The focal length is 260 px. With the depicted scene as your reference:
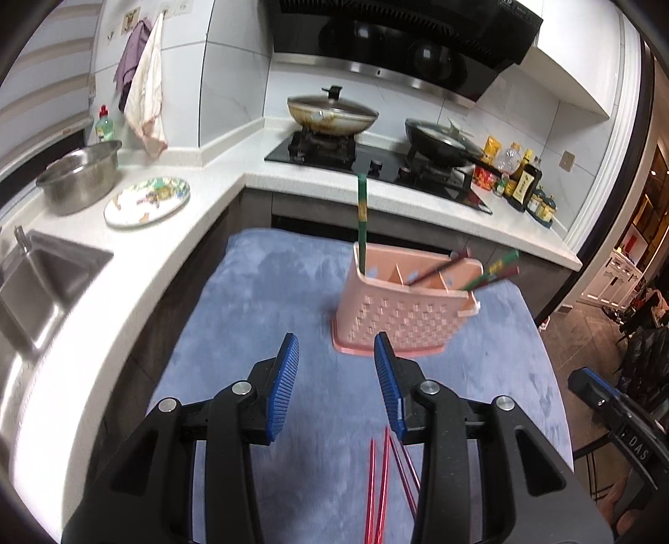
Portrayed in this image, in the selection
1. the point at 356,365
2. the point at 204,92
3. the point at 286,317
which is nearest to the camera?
the point at 356,365

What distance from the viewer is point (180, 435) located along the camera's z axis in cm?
5.7

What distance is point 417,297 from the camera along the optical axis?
272 mm

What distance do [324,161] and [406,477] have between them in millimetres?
785

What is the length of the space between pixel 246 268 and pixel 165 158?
46.7 centimetres

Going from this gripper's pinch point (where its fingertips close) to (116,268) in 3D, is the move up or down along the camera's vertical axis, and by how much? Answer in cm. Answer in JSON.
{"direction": "up", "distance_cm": 4.0}

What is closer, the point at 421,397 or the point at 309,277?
the point at 421,397

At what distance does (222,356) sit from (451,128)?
953mm

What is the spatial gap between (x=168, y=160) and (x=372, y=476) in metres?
0.826

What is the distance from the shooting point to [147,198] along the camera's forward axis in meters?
0.429

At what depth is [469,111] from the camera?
907 mm

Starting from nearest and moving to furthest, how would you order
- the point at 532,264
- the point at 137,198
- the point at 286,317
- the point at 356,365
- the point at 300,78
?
the point at 356,365
the point at 286,317
the point at 137,198
the point at 532,264
the point at 300,78

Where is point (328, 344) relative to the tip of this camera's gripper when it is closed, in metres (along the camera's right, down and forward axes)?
(-0.009, 0.069, 0.228)

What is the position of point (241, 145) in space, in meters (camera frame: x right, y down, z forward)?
(-0.325, -0.437, 0.773)

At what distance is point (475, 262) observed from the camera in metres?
0.324

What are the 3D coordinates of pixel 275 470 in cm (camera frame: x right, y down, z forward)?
(-6.6, 22.1, 21.8)

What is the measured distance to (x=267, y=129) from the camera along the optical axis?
997 millimetres

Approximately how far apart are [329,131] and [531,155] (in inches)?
35.70

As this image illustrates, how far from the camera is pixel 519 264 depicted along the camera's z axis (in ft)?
2.500

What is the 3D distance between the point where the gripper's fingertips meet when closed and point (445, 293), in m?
0.185

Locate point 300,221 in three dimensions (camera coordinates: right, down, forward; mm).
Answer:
(-99, -140, 712)

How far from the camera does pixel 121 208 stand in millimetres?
389

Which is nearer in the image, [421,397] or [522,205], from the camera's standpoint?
[421,397]

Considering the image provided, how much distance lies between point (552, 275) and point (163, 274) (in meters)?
1.243

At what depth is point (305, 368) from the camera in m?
0.325

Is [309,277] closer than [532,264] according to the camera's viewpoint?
Yes

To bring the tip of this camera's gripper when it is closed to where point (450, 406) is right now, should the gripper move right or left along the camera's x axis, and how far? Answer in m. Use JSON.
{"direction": "right", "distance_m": 0.036}
